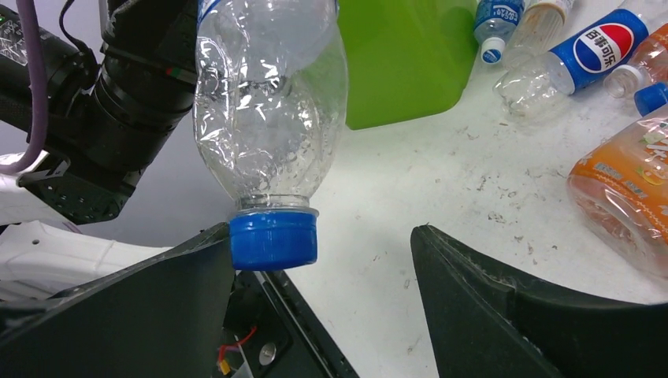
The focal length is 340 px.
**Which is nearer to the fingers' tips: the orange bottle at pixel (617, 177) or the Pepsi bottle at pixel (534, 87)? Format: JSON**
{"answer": "orange bottle"}

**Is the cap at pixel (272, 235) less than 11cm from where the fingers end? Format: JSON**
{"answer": true}

